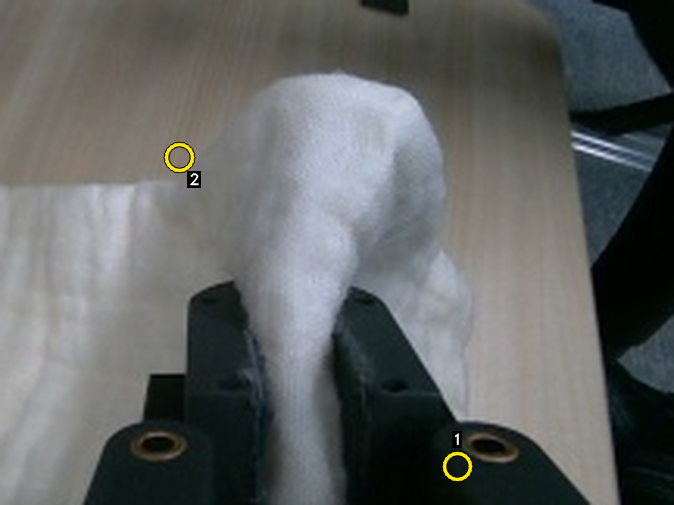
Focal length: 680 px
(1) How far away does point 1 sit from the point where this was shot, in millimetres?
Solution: 70 mm
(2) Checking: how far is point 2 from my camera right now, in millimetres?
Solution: 222 mm
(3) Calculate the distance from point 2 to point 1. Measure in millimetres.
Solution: 173 mm
